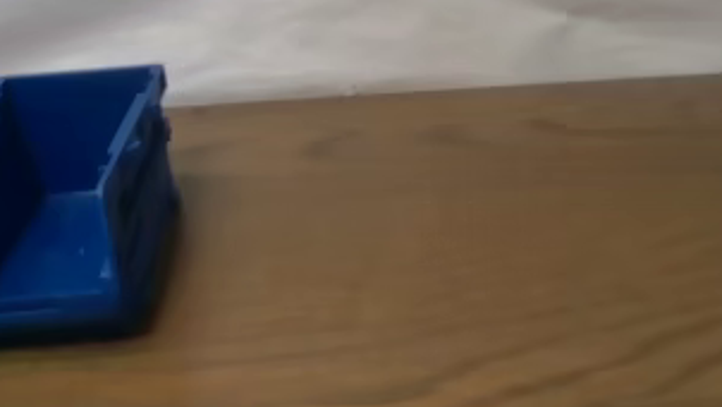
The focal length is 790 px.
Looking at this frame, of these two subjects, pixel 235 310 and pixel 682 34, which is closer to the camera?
pixel 235 310

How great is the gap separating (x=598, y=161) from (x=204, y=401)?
30.0cm

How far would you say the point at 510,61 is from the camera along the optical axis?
1.948 feet

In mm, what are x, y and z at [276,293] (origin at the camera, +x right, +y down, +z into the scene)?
(-43, 46, 409)

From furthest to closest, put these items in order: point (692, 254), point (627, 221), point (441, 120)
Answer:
point (441, 120), point (627, 221), point (692, 254)

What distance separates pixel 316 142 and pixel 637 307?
260mm

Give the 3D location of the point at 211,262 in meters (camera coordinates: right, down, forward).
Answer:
(-0.081, 0.032, 0.437)

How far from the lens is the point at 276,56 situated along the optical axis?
1.921 ft

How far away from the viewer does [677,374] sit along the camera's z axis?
33.9 cm

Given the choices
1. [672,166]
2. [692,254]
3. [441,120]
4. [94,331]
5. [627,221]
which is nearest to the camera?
[94,331]

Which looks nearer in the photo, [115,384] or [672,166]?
[115,384]

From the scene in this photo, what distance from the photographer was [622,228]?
44.0 centimetres

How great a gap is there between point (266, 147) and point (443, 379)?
0.846 ft

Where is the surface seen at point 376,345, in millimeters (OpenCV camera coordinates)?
(8, 67, 369)

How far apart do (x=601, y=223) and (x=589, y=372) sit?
0.413 feet

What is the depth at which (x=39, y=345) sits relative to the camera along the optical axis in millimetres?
383

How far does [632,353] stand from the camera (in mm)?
352

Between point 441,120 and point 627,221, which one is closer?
point 627,221

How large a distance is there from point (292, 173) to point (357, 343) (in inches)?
6.95

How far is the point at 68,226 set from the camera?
1.543 ft

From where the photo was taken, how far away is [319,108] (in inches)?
23.75

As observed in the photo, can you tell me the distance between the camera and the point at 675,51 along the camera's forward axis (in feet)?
1.968

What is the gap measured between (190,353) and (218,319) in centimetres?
2.5
